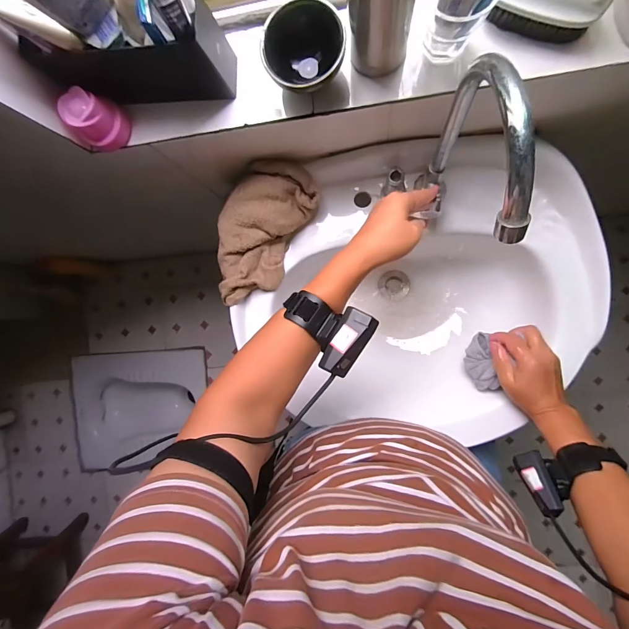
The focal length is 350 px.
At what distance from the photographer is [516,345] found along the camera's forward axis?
48.9cm

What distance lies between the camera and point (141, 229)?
1.281 m

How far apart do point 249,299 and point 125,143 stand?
267 millimetres

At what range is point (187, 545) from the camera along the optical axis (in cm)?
20.5

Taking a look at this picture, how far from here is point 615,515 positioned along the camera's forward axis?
0.358 m

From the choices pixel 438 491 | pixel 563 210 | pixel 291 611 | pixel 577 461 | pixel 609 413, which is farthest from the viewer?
pixel 609 413

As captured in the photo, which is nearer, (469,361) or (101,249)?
(469,361)

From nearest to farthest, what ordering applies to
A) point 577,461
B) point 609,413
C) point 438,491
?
point 438,491 < point 577,461 < point 609,413

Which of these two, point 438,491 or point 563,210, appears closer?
point 438,491

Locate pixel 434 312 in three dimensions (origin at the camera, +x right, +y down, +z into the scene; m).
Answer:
(0.225, -0.003, 0.662)

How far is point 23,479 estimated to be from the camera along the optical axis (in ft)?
4.144

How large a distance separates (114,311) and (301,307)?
111.9cm

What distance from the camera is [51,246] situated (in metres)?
1.075

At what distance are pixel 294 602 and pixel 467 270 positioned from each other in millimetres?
573

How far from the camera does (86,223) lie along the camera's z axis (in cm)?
113.9

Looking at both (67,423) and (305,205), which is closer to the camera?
(305,205)

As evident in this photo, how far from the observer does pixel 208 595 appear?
190 millimetres

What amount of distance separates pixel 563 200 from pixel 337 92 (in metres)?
0.351

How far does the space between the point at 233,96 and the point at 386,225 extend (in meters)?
0.238

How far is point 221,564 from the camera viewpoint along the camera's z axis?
0.210 m

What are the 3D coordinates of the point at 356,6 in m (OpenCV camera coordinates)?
(0.038, -0.279, 0.318)

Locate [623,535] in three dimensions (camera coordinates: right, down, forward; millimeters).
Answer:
(303, 217, 346)

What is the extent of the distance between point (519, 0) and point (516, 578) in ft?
1.640
